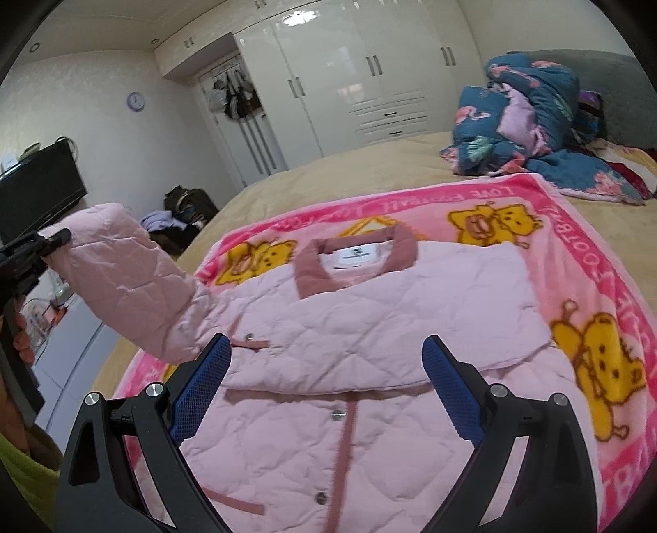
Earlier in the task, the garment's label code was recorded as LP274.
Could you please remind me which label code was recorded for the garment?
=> The recorded label code was LP274.
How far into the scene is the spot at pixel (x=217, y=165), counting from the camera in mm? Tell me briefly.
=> The camera is 2917 mm from the spot at pixel (x=217, y=165).
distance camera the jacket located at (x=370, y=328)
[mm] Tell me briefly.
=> I'd say 292 mm.
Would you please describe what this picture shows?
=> A pale pink quilted jacket is spread on a cartoon-print blanket on a bed, with black grippers in view and white wardrobes in the background.
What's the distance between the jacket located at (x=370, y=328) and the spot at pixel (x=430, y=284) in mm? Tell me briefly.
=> That's roughly 102 mm.
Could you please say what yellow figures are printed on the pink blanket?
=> Cartoon bears
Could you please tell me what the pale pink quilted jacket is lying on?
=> A pink blanket on the bed
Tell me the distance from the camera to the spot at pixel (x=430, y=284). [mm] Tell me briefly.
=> The camera is 314 mm from the spot at pixel (x=430, y=284).
